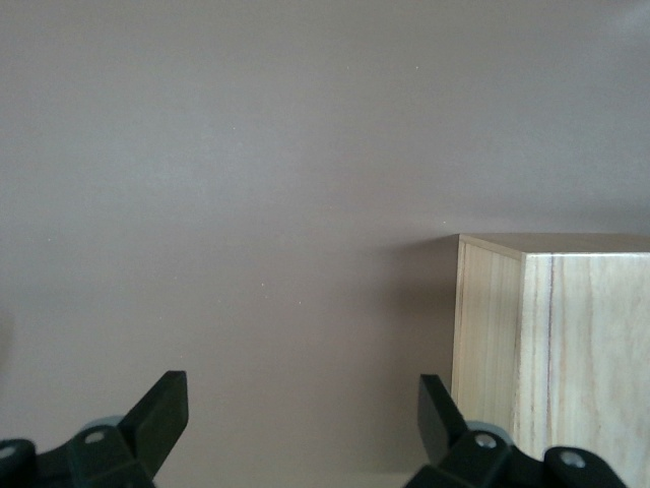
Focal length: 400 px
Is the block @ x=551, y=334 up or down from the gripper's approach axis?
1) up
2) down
2
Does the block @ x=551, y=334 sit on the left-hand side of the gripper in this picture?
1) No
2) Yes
1
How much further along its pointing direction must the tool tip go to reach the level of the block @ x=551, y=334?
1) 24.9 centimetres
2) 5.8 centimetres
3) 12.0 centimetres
1
